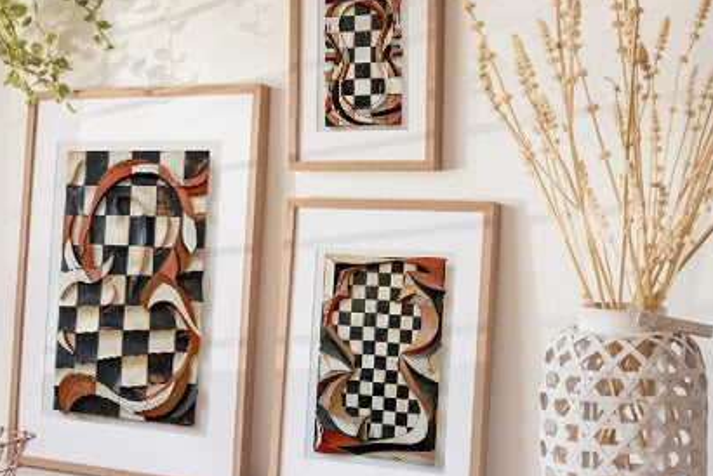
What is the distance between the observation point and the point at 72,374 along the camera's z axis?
6.86 feet

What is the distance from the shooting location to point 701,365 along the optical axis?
1535mm

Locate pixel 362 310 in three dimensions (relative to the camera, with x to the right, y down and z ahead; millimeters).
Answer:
(9, 115, 1880)

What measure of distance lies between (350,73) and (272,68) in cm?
15

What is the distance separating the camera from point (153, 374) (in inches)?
79.6

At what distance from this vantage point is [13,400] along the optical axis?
7.03ft

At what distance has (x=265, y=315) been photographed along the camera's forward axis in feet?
6.51

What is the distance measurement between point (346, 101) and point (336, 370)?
0.44 meters

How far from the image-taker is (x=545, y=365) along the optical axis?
5.12 ft

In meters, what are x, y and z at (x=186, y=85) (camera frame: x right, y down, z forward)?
(-0.30, -0.27, 2.04)

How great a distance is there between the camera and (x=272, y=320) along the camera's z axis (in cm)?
198

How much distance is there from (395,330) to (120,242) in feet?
1.79

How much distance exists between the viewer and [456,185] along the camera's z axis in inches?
72.8

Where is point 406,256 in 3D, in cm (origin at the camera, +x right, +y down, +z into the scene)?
(8, 3, 186)

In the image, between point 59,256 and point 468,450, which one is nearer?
point 468,450

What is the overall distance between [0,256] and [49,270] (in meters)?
0.15

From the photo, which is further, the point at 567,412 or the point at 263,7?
the point at 263,7

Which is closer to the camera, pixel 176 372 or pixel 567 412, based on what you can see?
pixel 567 412

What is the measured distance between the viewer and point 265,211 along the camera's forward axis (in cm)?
199

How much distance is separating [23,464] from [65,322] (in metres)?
0.27

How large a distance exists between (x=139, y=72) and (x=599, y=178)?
843 mm
